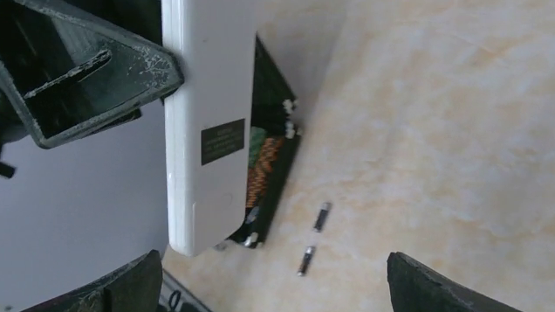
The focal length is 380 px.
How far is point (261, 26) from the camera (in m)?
0.796
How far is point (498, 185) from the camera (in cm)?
37.4
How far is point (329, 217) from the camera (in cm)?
52.2
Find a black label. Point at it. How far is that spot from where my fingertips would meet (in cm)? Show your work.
Where the fingertips would meet: at (273, 259), depth ≈ 14.9 cm
Black label: at (222, 138), depth ≈ 18.6 cm
Forward = object depth − fingertip depth = 18.6 − 14.9 = 3.7 cm
Right of the fingertips ≈ -2.6 cm
Down from the fingertips ≈ -5.4 cm
Total distance = √(forward² + right² + down²) = √(3.7² + (-2.6)² + (-5.4)²) = 7.0 cm
